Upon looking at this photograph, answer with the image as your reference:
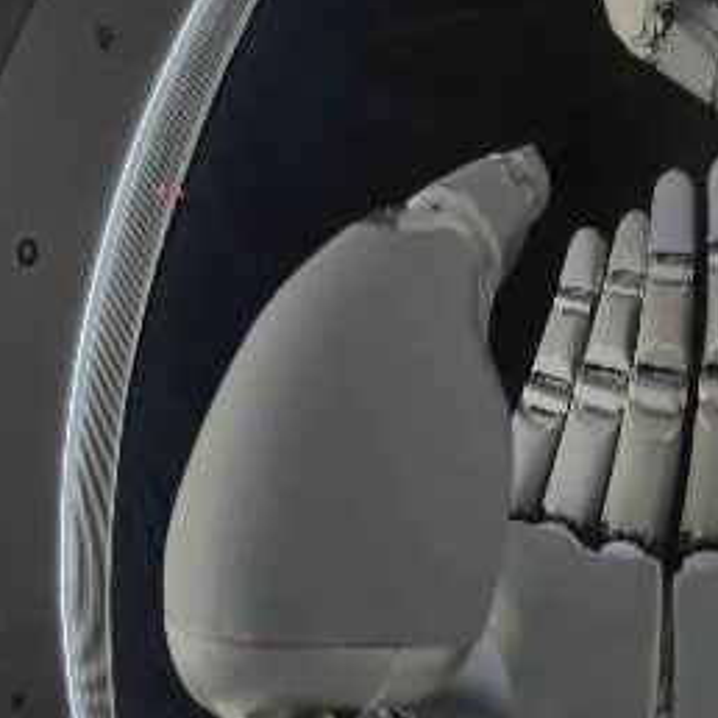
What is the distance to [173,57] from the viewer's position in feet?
3.480

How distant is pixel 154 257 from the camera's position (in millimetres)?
1108

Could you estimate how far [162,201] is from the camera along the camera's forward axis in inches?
43.44

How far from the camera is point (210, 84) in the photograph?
1.137m

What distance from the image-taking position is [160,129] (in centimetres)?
107.1

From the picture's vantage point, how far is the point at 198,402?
2.773 ft

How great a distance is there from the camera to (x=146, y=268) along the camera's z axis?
1.096 metres

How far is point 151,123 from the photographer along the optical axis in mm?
1056

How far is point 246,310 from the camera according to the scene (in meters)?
0.787
